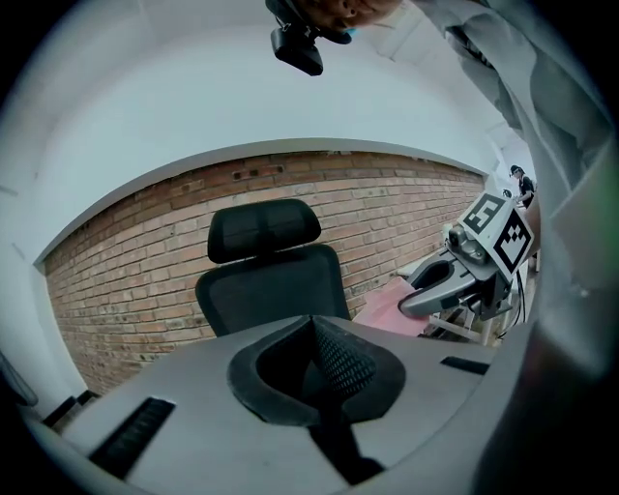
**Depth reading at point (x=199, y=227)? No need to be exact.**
About 61 cm.

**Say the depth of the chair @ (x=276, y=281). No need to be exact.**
The camera is 55 cm from the chair @ (x=276, y=281).

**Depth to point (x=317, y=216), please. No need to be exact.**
Roughly 74 cm from the viewpoint.

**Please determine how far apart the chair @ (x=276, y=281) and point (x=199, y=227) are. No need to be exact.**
The distance is about 46 cm.

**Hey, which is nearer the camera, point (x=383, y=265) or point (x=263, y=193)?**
Looks like point (x=263, y=193).

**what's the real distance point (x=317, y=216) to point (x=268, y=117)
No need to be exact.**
Roughly 55 cm.

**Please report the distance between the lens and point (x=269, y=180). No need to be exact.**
About 69 cm from the camera.

